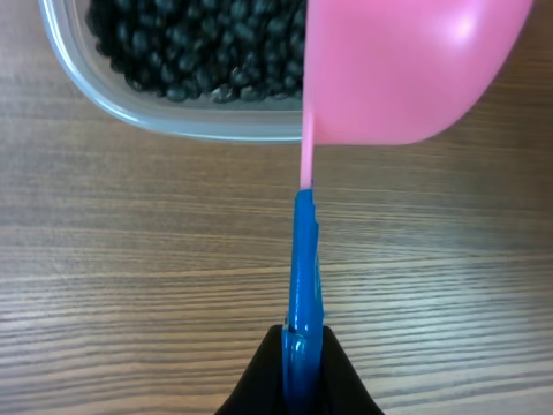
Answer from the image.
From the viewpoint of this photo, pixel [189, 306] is 260mm away.
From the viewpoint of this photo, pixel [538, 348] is 310mm away.
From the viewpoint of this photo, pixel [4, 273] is 239mm away.
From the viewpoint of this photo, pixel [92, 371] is 268mm away.
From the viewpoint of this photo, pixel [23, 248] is 235mm away.
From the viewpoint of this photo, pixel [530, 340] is 306mm away.
